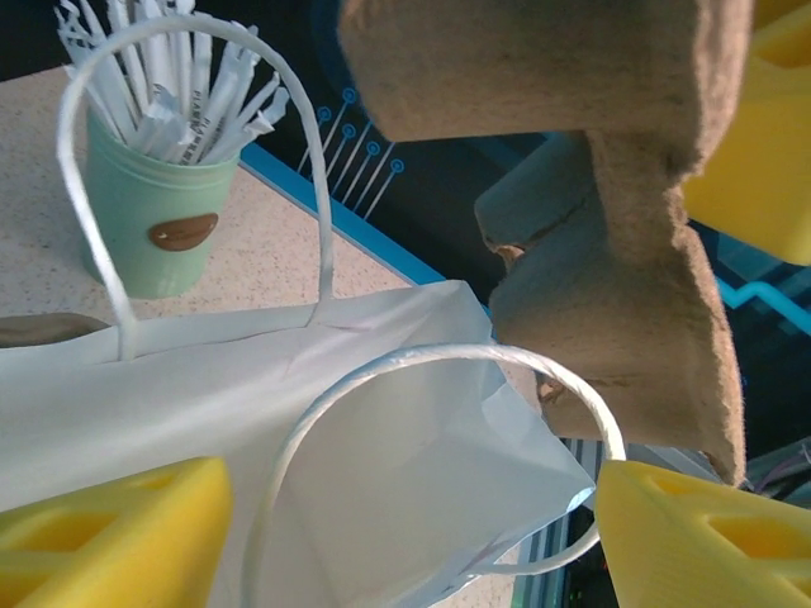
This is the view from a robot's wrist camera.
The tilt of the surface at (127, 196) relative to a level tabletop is 87°.
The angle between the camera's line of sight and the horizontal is 41°.
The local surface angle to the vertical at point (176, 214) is 0°.
